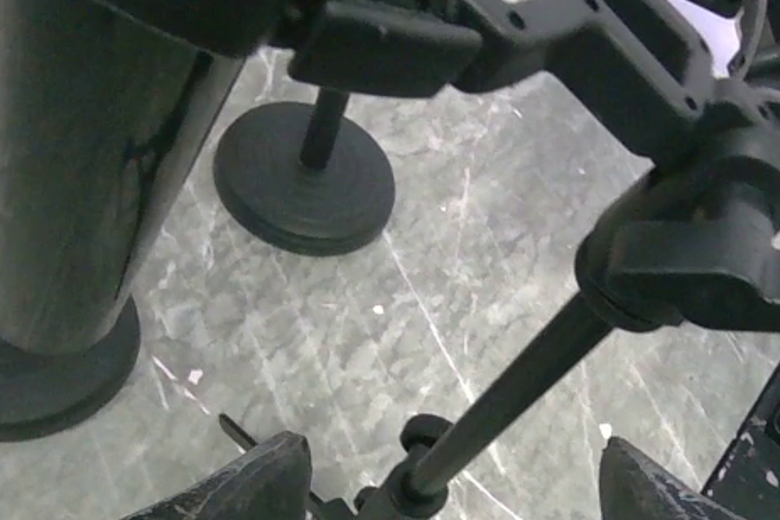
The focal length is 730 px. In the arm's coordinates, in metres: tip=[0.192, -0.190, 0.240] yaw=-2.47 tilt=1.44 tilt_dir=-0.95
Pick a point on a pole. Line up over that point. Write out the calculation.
Pole: at (514, 389)
Going straight down, the gripper lands at: (452, 448)
Offset right in the image ≈ 0.010 m
Offset up in the image ≈ 0.013 m
Image right, in the arm's axes = (cos(yaw), sin(yaw)) = (cos(-2.47), sin(-2.47)) = (-0.783, -0.622)
Image up, in the arm's axes = (-sin(yaw), cos(yaw)) = (0.622, -0.783)
Move = offset right × image right + offset up × image up = 0.010 × (-0.783, -0.622) + 0.013 × (0.622, -0.783) = (0.000, -0.016) m
Goal = tip + move = (0.192, -0.190) + (0.000, -0.016) = (0.192, -0.206) m
Distance to move = √(0.000² + (-0.016)²) = 0.016 m
Lined up to begin with (within 0.02 m)? 0.016 < 0.02, so yes
